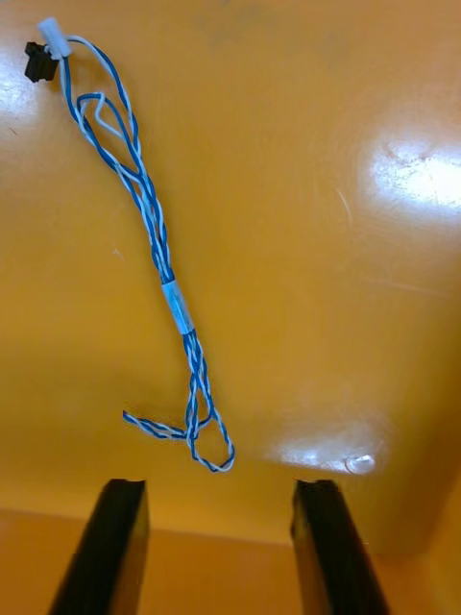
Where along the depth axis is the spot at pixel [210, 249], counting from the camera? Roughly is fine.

About 14 cm from the camera.

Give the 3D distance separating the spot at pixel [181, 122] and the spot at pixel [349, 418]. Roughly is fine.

Estimated: 13 cm.

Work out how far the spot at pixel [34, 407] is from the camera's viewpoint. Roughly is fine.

The depth is 15 cm.

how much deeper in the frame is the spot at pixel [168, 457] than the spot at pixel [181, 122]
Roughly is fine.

Approximately 4 cm.

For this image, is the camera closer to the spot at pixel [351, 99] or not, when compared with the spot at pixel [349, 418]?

yes

